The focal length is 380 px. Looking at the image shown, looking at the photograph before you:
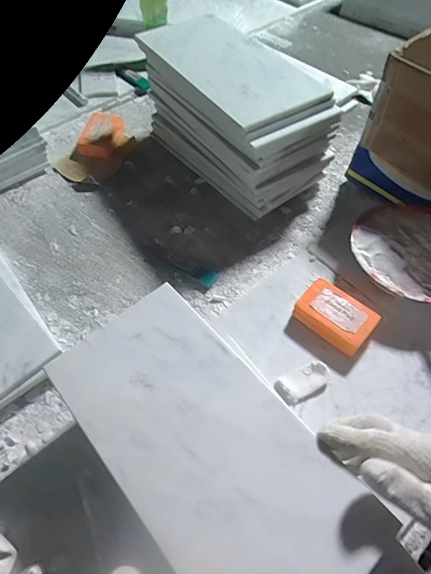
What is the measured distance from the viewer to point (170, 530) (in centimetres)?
29.0

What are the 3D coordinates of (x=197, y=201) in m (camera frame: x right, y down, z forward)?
(-0.030, -0.147, 0.644)

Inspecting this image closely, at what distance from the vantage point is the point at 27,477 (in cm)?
39.4

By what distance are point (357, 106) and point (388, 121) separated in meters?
0.34

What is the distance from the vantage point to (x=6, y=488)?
0.39m

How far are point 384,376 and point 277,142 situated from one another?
33.3 cm

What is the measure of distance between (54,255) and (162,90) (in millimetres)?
336

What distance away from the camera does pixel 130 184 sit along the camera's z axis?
2.228 feet

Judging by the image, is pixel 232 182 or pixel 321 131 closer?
pixel 321 131

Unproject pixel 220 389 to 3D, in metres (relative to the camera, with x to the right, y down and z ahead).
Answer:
(0.004, 0.095, 0.348)

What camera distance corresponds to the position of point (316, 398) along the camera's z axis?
1.440 feet

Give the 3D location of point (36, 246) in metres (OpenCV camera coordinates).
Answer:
(-0.284, -0.064, 0.597)

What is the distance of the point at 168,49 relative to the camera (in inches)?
22.71

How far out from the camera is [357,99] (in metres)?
0.82

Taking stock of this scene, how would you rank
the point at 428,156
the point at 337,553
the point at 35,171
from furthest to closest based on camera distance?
the point at 35,171 → the point at 428,156 → the point at 337,553

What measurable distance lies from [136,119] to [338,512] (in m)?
0.78

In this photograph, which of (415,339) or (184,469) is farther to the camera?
(415,339)

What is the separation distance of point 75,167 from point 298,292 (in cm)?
47.9

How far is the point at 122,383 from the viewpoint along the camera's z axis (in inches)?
13.93

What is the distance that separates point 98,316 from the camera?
20.55 inches

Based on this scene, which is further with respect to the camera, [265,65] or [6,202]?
[6,202]

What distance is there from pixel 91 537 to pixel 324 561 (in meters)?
0.22

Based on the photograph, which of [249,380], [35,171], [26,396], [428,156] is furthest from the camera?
[35,171]
